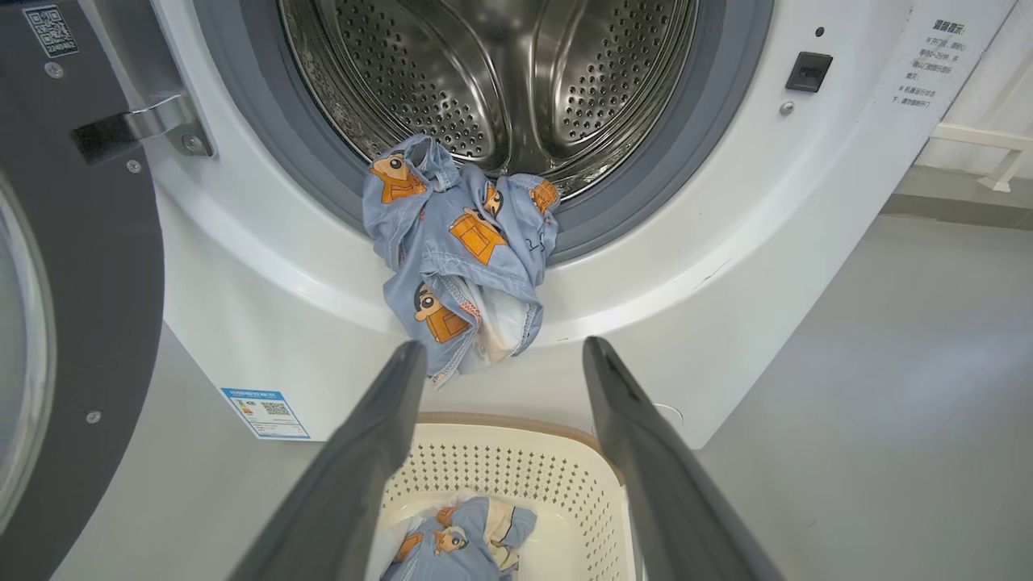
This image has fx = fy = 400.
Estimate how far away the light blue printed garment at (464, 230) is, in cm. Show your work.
True span ≈ 18.2 cm
Edge pixels: (426, 136), (515, 354)
Span in pixels = √((515 − 426)² + (354 − 136)²) = 235 px
Distance from the camera = focal length × true span ÷ span in pixels = 400 × 18.2 ÷ 235 = 31.0 cm
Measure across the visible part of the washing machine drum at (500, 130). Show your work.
True span ≈ 30.7 cm
Edge pixels: (257, 130), (723, 130)
Span in pixels = 723 − 257 = 466 px
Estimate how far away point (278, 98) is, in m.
0.251
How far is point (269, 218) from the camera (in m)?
0.298
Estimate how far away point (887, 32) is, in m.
0.211
